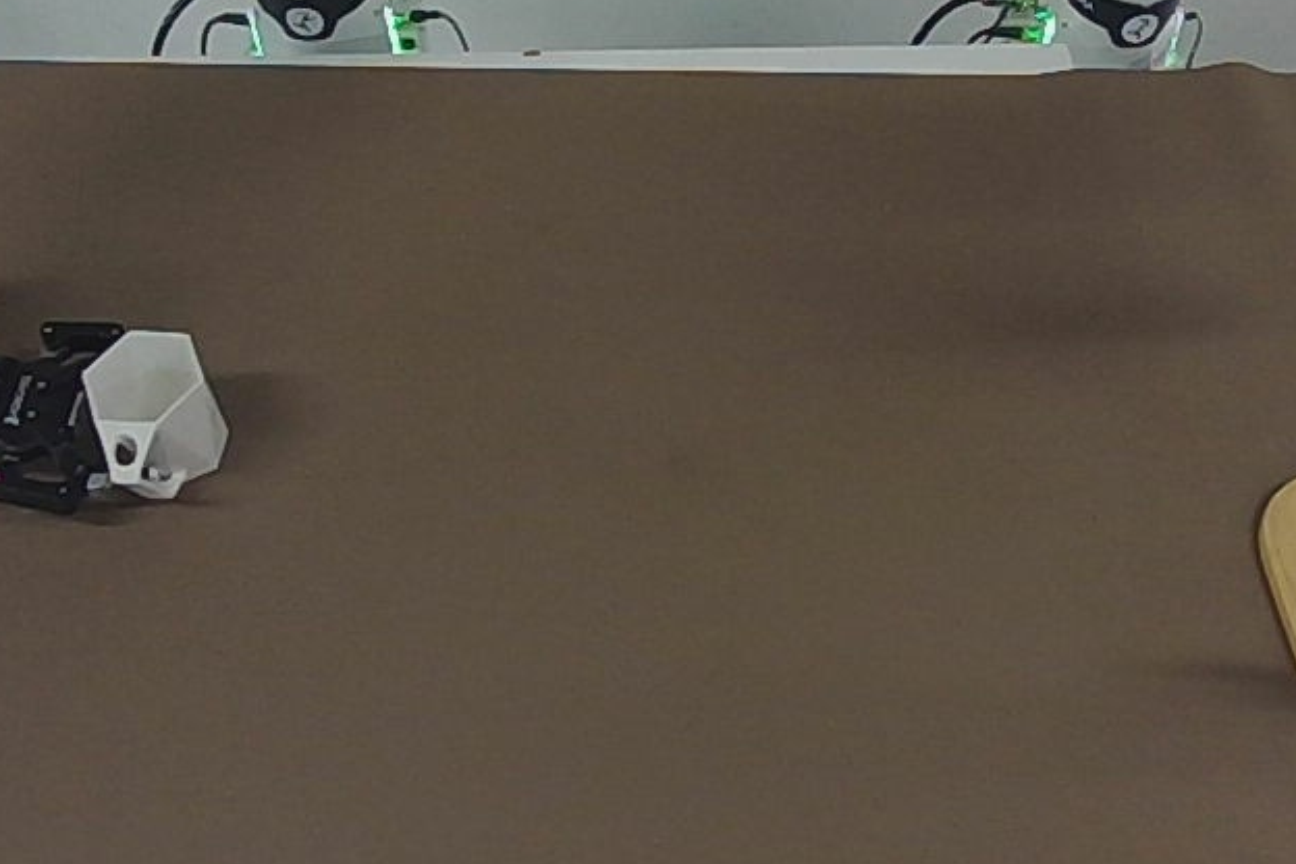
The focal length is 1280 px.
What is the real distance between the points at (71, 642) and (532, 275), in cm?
44.6
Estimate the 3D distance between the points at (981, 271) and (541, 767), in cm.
55.0
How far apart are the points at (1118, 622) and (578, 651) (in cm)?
39.0
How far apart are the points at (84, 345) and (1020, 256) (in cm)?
76.9
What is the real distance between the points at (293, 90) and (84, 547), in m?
0.483
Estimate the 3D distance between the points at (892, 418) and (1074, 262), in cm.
23.6
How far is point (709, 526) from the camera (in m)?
0.965
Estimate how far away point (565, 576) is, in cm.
93.8
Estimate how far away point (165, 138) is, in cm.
118.1
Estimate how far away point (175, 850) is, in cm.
82.1
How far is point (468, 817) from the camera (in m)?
0.840
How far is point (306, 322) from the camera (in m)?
1.067
